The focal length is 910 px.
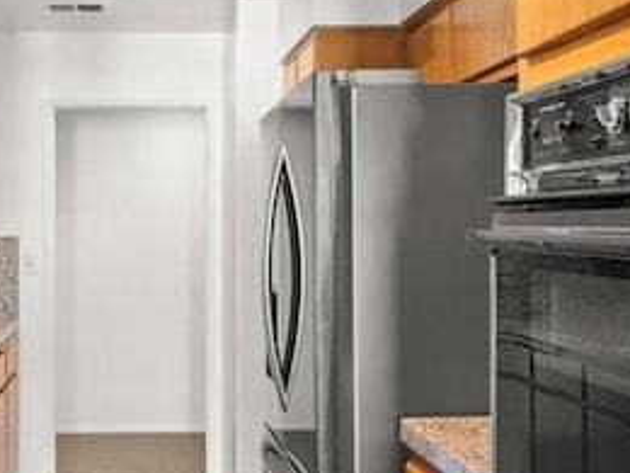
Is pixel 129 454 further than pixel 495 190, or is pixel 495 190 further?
pixel 129 454

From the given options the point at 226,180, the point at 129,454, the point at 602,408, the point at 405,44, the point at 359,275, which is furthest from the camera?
the point at 129,454

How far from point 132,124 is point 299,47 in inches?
99.8

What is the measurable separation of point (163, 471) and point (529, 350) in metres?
3.90

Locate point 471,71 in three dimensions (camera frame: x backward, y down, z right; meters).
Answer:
(-2.72, -0.47, 0.43)

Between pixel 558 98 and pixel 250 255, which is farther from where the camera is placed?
pixel 250 255

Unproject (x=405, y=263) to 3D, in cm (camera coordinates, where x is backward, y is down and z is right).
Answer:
(-226, 6, 21)

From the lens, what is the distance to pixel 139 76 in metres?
4.64

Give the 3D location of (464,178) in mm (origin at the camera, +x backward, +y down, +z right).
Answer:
(-2325, -141, 353)

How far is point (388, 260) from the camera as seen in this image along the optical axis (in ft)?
7.39

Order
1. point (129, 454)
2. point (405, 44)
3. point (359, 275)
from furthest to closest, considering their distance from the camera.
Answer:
point (129, 454), point (405, 44), point (359, 275)

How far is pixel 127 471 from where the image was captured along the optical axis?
5.04 meters

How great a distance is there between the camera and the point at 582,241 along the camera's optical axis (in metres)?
1.29

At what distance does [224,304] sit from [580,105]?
10.6 feet

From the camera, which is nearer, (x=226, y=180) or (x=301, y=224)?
(x=301, y=224)

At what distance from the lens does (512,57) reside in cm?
246

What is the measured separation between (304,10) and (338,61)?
326 mm

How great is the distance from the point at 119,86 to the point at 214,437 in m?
1.87

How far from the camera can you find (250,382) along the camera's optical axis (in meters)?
3.91

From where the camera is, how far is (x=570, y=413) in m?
1.40

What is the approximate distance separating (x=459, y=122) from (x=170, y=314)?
13.2ft

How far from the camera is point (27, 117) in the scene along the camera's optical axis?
452 centimetres

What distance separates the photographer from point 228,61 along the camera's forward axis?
4.56m
